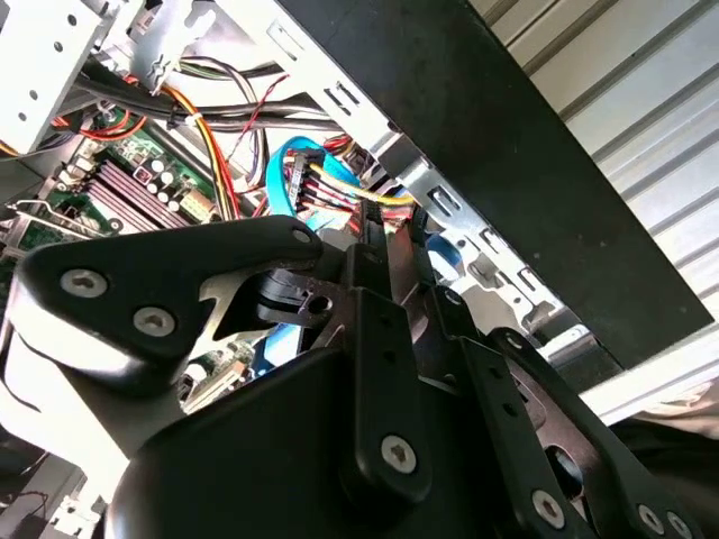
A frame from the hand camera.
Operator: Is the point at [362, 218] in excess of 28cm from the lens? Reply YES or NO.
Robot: NO.
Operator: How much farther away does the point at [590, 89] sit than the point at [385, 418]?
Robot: 21.3cm.
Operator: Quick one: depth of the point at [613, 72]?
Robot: 27.8cm.
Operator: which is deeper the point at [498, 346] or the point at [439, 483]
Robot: The point at [498, 346].
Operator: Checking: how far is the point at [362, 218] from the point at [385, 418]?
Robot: 8.9cm.
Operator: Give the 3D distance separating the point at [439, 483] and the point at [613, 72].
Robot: 30.0cm.
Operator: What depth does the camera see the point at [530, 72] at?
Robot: 28.1cm.
